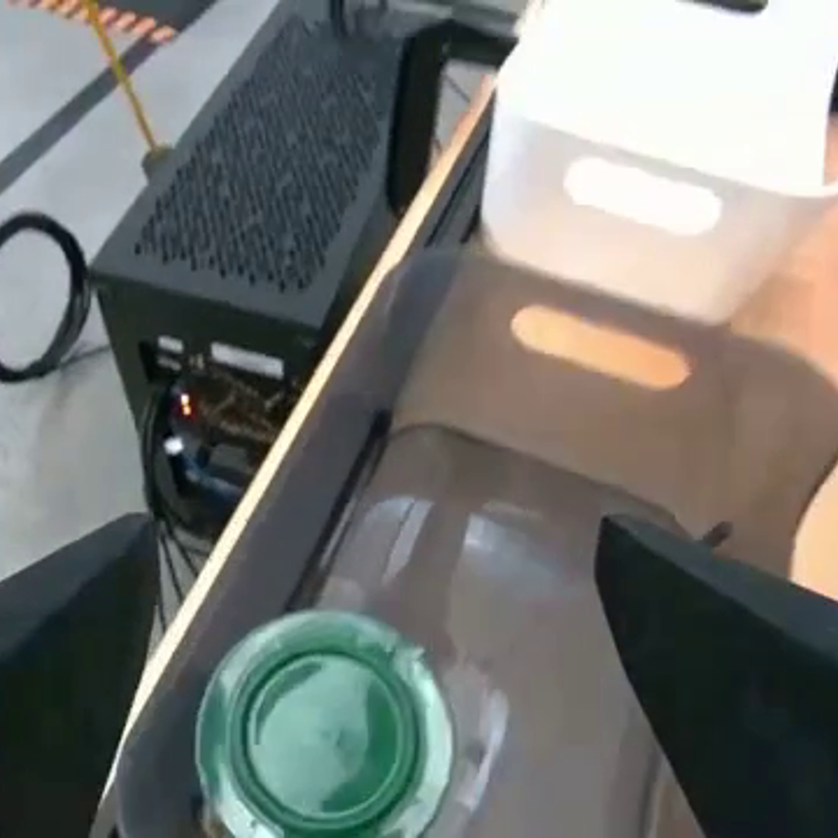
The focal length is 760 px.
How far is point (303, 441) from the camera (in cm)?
20.1
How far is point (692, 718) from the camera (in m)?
0.084
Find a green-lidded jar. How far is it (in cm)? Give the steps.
Position in the image: (327, 722)
Edge pixels: (199, 725), (450, 725)
Span in the image = 450 - 199 = 251 px
Actual span ≈ 4.3 cm
Distance = focal length × actual span / span in the image = 760 × 4.3 / 251 = 13.0 cm
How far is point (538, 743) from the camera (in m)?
0.232
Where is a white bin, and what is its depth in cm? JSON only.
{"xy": [657, 189], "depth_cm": 28.4}
